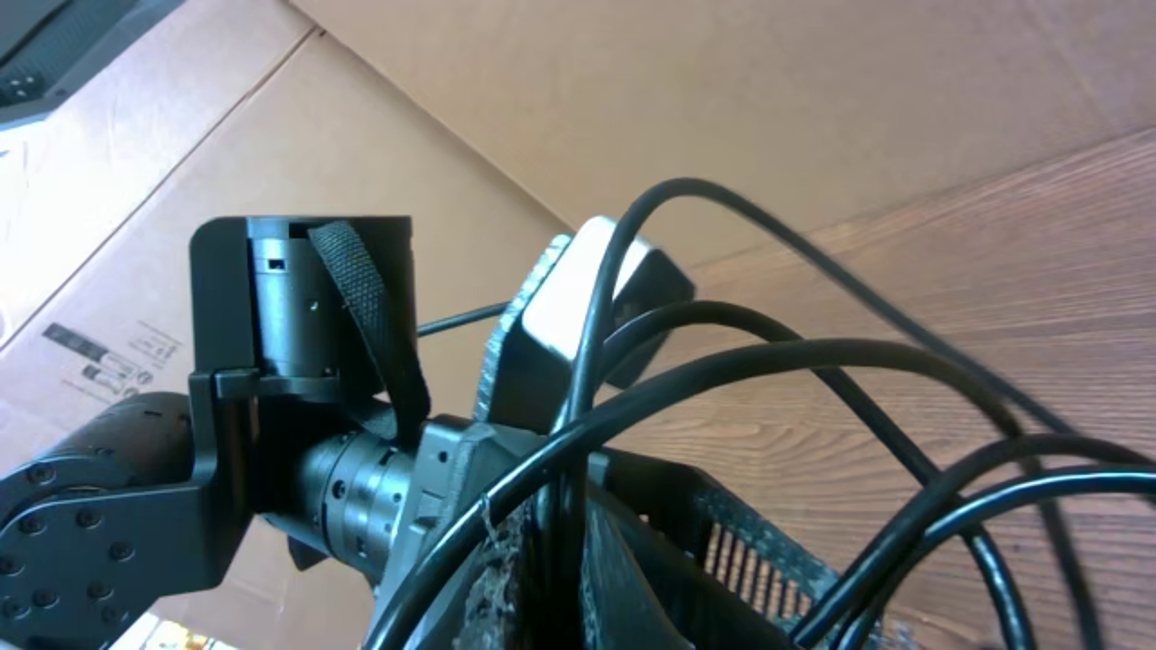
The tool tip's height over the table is 338 mm.
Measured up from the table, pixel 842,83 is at 150 mm.
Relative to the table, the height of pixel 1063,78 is 67 mm.
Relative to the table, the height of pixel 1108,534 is 0 mm.
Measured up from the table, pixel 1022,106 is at 59 mm.
